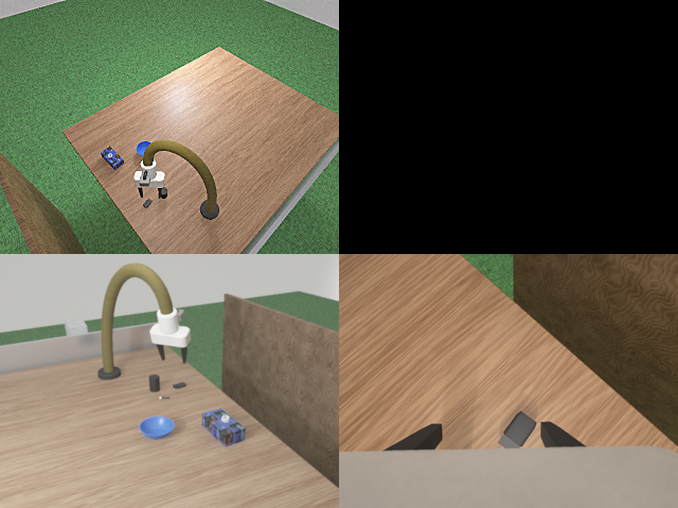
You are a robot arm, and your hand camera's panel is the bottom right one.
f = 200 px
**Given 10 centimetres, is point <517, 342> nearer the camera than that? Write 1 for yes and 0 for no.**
0

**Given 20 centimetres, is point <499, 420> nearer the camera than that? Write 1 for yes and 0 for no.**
0

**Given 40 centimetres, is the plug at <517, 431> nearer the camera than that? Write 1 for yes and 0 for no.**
1

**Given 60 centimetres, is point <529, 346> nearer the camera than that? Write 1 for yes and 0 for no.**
1

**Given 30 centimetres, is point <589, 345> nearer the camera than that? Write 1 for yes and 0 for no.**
0

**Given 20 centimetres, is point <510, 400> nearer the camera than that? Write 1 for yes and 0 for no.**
0

